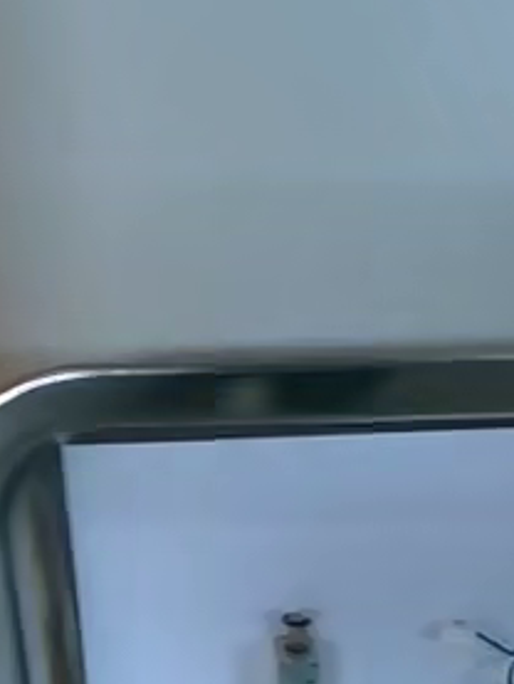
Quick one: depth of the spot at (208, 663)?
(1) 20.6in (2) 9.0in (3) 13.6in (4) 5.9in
2
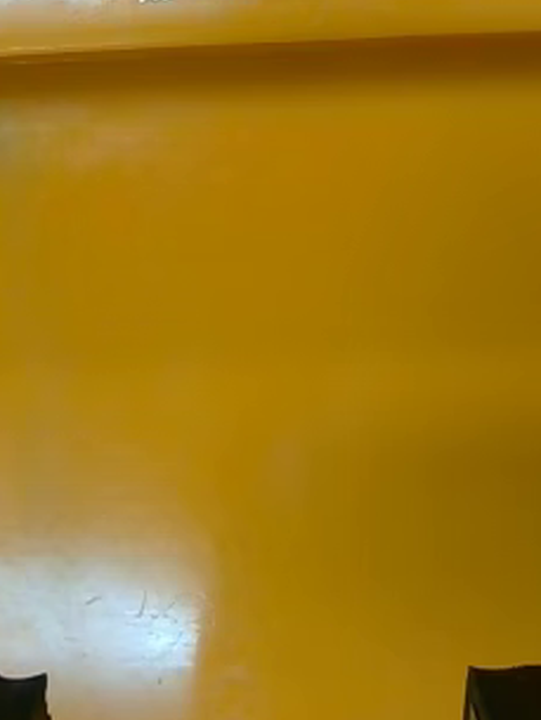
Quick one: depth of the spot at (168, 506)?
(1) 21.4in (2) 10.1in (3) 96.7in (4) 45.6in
2
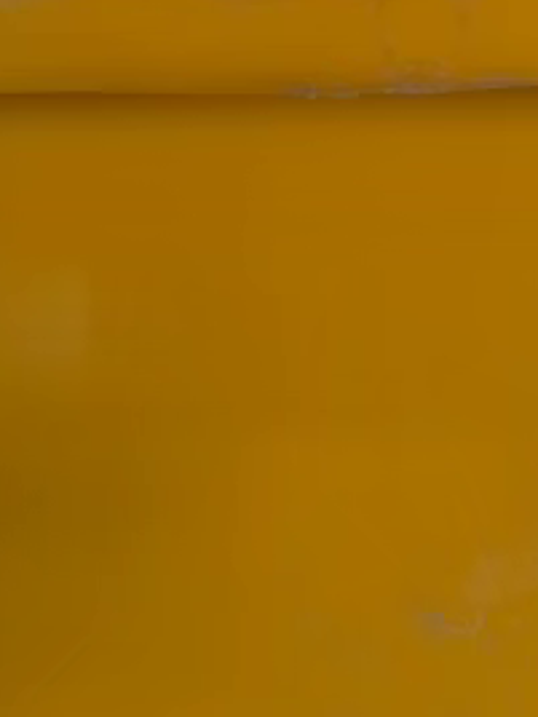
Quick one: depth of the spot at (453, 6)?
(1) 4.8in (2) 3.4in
1
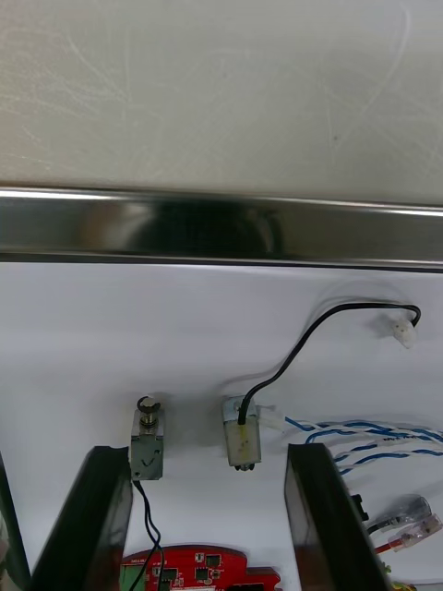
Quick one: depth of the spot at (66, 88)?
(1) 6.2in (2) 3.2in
2
